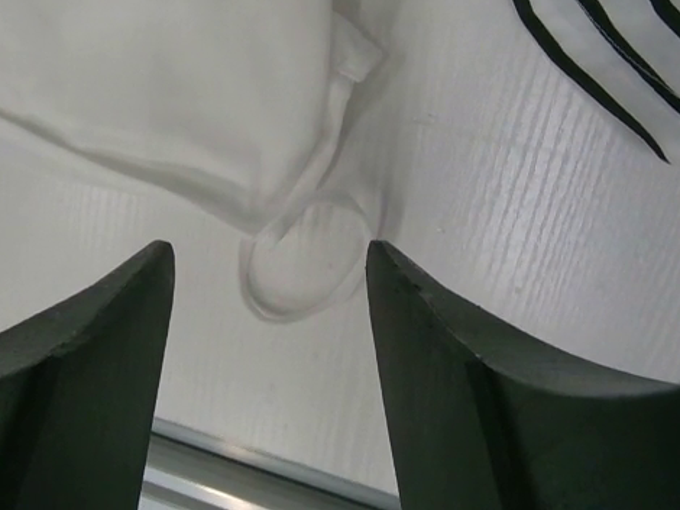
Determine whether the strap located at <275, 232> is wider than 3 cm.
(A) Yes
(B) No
(A) Yes
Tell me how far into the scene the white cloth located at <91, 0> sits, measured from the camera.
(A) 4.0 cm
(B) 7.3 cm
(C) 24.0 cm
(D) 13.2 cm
(C) 24.0 cm
